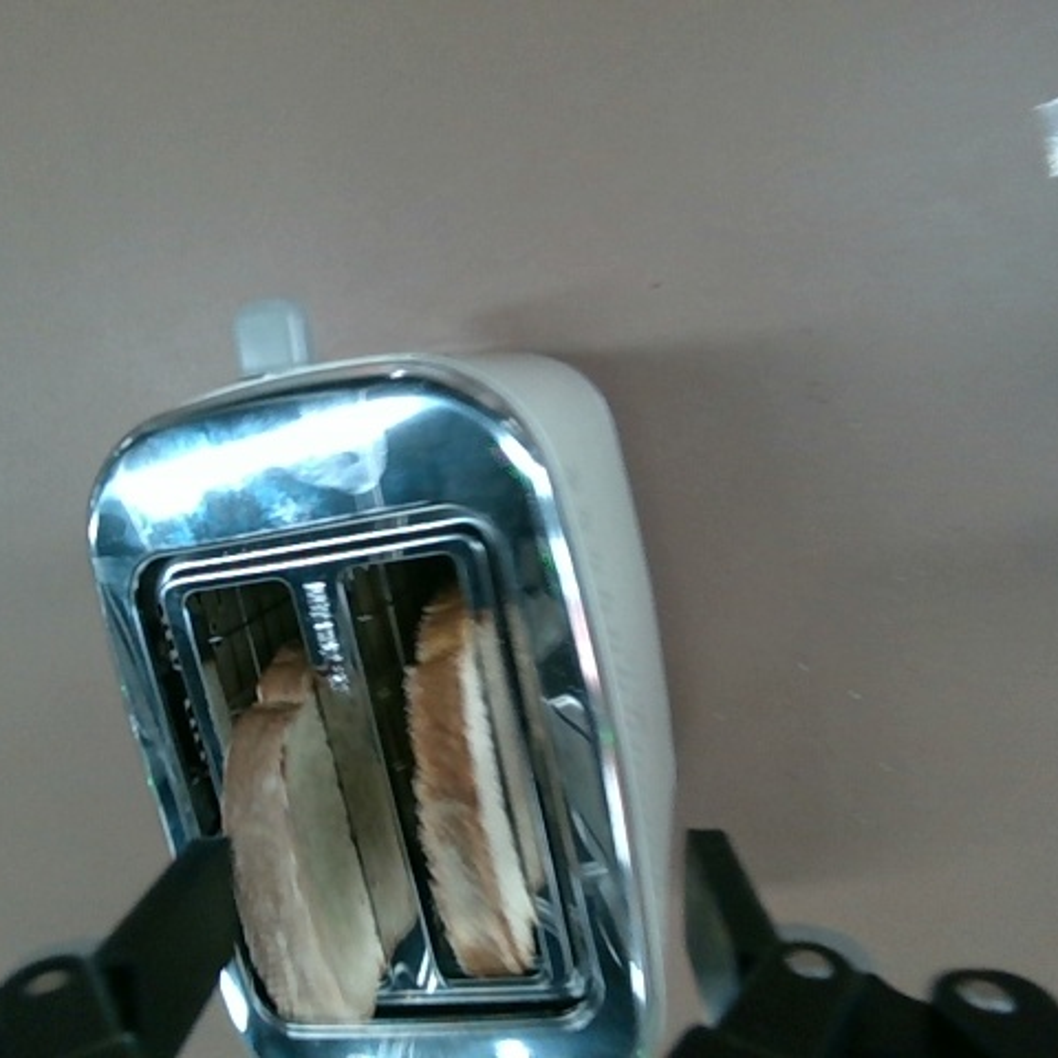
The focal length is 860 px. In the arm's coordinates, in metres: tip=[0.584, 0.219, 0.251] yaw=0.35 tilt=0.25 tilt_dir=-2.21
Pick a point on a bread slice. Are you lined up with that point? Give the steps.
Bread slice: at (457, 695)
Where the gripper would land: (540, 693)
Offset right in the picture ≈ -0.019 m
Offset up in the picture ≈ 0.006 m
Picture right, in the arm's axes = (cos(yaw), sin(yaw)) = (cos(0.35), sin(0.35)) = (0.939, 0.343)
Picture up, in the arm's axes = (-sin(yaw), cos(yaw)) = (-0.343, 0.939)
Move = offset right × picture right + offset up × picture up = -0.019 × (0.939, 0.343) + 0.006 × (-0.343, 0.939) = (-0.020, -0.001) m
New position = tip + move = (0.584, 0.219) + (-0.020, -0.001) = (0.564, 0.218) m
Length of the move = √((-0.020)² + (-0.001)²) = 0.02002 m
Lined up (within 0.02 m)? 0.02002 ≥ 0.02, so no
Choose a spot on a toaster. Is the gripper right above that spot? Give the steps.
Toaster: at (296, 512)
Where the gripper would land: (540, 693)
Offset right in the picture ≈ -0.068 m
Offset up in the picture ≈ 0.053 m
Picture right, in the arm's axes = (cos(yaw), sin(yaw)) = (cos(0.35), sin(0.35)) = (0.939, 0.343)
Picture up, in the arm's axes = (-sin(yaw), cos(yaw)) = (-0.343, 0.939)
Move = offset right × picture right + offset up × picture up = -0.068 × (0.939, 0.343) + 0.053 × (-0.343, 0.939) = (-0.082, 0.026) m
New position = tip + move = (0.584, 0.219) + (-0.082, 0.026) = (0.502, 0.245) m
Length of the move = √((-0.082)² + 0.026²) = 0.086 m
Lined up (within 0.02 m)? 0.086 ≥ 0.02, so no
